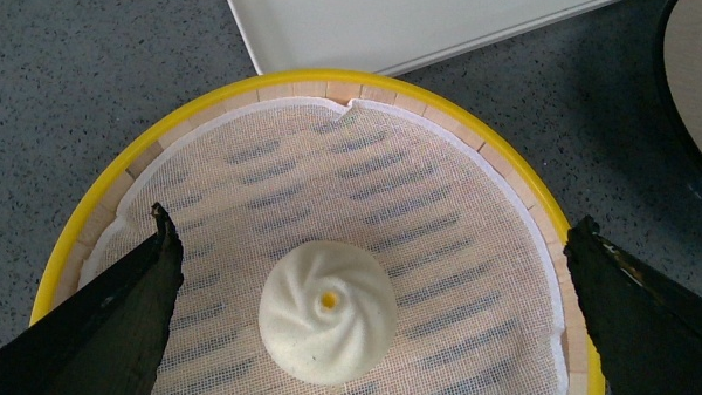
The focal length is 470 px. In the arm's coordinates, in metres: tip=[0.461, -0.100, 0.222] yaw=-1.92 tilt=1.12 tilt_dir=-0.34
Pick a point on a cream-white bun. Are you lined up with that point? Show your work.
Cream-white bun: pixel (328, 311)
Where the gripper would land, going straight down: (352, 334)
Gap right in the image ≈ -0.009 m
Gap up in the image ≈ 0.007 m
Image right, in the arm's axes = (cos(yaw), sin(yaw)) = (cos(-1.92), sin(-1.92)) = (-0.342, -0.940)
Image up, in the arm's axes = (-sin(yaw), cos(yaw)) = (0.940, -0.342)
Move = gap right × image right + gap up × image up = -0.009 × (-0.342, -0.940) + 0.007 × (0.940, -0.342) = (0.010, 0.006) m
Target = tip + move = (0.461, -0.100) + (0.010, 0.006) = (0.471, -0.094) m
Distance to move = √(0.010² + 0.006²) = 0.012 m
Lined up (within 0.02 m)? 0.012 < 0.02, so yes
